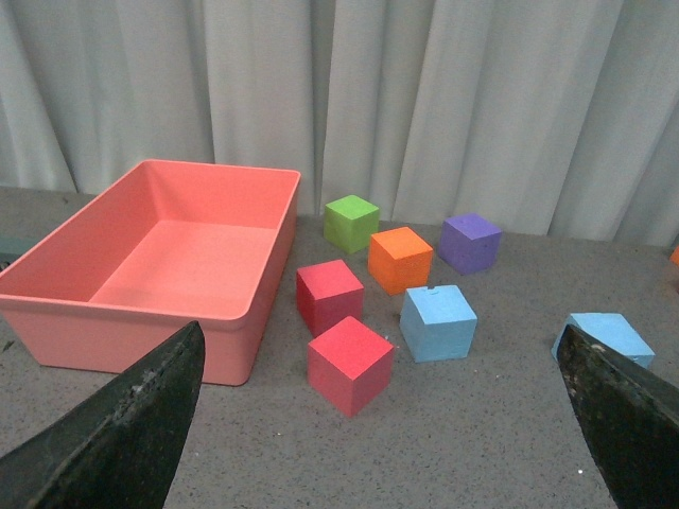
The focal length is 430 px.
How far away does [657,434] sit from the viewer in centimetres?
7.3

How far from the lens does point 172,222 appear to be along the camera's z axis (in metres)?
0.690

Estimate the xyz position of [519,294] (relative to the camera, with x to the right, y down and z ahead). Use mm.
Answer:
(249, 46, 582)

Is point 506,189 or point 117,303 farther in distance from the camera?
point 506,189

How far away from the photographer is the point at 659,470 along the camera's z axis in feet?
0.238

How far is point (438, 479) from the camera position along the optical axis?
14.04 inches

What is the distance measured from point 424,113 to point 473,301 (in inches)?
11.04

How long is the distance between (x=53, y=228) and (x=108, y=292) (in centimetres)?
22.3

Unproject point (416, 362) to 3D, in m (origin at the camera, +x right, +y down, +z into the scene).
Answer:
(0.085, 0.111, 0.465)

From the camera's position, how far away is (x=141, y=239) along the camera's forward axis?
2.095 feet

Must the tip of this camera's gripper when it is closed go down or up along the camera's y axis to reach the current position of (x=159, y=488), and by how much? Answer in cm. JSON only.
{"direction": "down", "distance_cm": 2.6}

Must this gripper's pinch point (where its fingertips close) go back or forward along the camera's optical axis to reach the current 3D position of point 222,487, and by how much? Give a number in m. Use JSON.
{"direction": "forward", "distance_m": 0.240}

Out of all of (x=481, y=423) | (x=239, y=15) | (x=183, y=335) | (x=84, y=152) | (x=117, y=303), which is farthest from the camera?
(x=84, y=152)

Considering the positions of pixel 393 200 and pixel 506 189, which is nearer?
pixel 506 189

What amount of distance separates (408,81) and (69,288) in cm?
53.1

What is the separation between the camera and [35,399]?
15.79 inches

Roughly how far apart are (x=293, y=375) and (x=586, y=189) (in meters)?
0.566

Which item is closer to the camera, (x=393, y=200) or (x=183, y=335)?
(x=183, y=335)

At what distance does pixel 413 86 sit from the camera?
0.631 meters

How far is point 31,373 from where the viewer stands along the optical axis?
425 mm

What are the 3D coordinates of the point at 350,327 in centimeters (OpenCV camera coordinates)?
(1.2, 6.6, 42.3)

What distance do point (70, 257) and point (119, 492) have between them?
19.47 inches

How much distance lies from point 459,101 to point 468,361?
0.369 meters

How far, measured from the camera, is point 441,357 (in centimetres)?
46.9

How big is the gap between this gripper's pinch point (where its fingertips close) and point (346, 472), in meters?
0.303

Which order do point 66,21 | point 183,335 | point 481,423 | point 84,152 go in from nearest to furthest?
point 183,335
point 481,423
point 66,21
point 84,152

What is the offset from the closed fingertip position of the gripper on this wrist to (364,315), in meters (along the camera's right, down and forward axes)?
(0.021, 0.049, 0.425)
